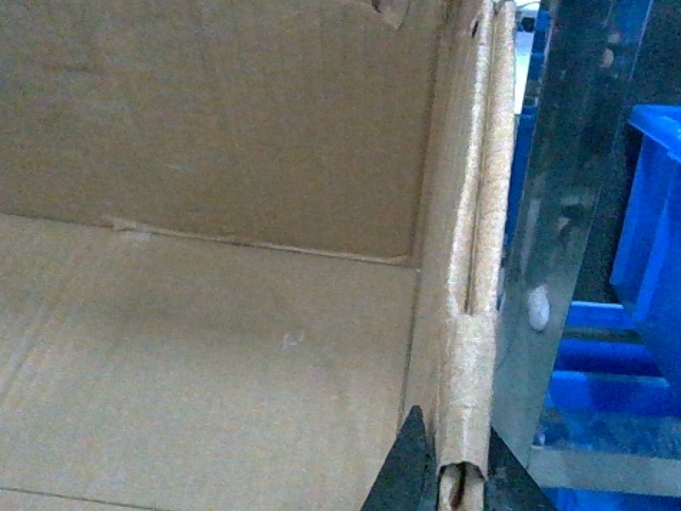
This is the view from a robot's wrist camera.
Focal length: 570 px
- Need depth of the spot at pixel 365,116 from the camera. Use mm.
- Approx. 232 mm
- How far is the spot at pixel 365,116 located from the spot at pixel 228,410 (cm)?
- Approx. 14.5 cm
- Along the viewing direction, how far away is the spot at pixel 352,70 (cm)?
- Approx. 21.5 cm
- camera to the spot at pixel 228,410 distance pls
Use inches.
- Approx. 10.5 in
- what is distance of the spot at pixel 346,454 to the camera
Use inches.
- Approx. 9.8 in
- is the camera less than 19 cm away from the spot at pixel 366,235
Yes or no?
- No
